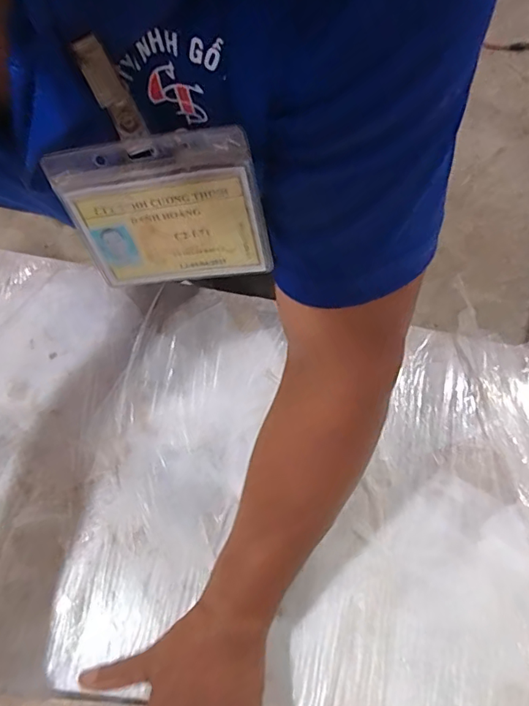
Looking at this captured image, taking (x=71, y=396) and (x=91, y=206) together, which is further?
(x=71, y=396)

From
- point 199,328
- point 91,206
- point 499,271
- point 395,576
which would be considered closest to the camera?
point 91,206

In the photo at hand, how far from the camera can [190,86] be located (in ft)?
0.683

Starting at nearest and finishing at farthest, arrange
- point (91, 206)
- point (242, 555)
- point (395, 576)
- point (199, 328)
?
1. point (91, 206)
2. point (242, 555)
3. point (395, 576)
4. point (199, 328)

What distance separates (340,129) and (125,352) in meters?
0.426

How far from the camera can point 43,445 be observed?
52.5 centimetres

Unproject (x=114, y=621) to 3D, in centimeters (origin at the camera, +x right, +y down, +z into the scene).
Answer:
(-13.9, 24.9, 45.4)

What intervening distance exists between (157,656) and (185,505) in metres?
0.129

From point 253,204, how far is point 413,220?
0.082 meters

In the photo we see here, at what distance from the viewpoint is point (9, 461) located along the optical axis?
0.520m

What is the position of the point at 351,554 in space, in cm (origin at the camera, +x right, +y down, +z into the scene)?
(8.3, 19.2, 46.7)

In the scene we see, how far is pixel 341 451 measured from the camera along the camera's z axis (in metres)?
0.335

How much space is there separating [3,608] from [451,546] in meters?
0.431

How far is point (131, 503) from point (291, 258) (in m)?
0.338

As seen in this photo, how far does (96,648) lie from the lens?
44.6 centimetres

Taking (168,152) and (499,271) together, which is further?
(499,271)

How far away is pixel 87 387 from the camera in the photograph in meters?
0.553

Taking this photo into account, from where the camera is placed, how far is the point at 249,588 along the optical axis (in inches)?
14.51

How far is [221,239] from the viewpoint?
25.9 centimetres

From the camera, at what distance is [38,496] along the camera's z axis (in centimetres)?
50.1

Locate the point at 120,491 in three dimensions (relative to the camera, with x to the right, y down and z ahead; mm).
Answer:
(-146, 141, 498)

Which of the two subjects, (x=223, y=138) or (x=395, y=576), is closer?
(x=223, y=138)

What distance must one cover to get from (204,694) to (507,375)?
1.396 ft
